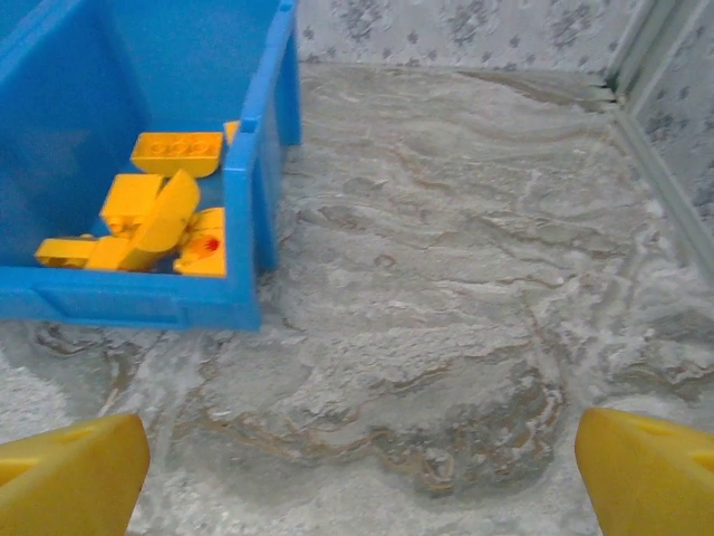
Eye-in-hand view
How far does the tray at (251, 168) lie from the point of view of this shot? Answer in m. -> 0.204 meters
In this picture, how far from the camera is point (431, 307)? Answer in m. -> 0.287 meters
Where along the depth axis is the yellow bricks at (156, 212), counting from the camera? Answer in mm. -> 249 millimeters
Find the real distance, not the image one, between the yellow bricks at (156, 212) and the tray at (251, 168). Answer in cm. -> 8.0 centimeters
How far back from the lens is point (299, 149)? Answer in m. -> 0.380 meters
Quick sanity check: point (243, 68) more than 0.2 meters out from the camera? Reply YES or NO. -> YES
